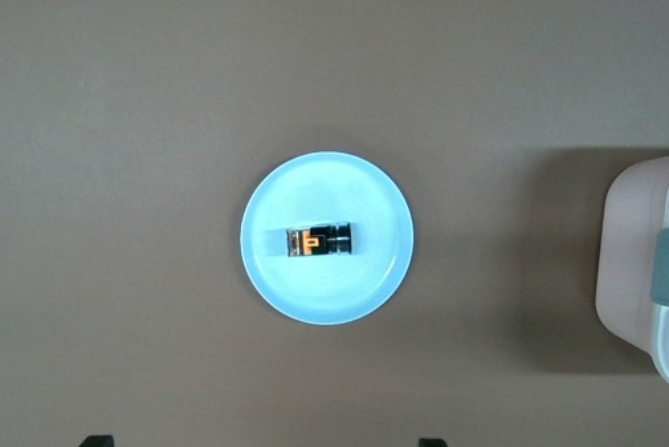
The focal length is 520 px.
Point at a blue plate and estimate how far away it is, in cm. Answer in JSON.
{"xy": [322, 187], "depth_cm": 56.0}
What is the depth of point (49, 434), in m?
0.60
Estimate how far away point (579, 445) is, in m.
0.61
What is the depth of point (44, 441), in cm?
60.2
